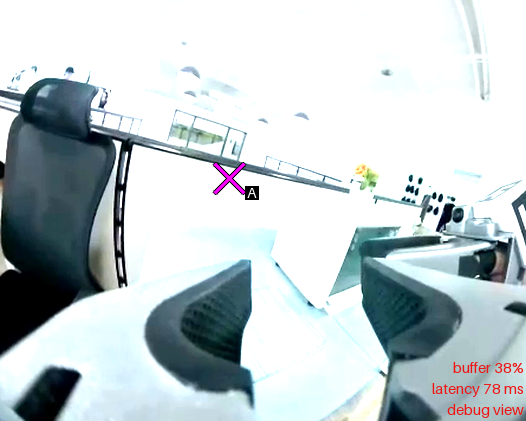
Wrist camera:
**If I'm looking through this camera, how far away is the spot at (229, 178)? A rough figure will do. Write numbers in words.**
Eighty-three centimetres.

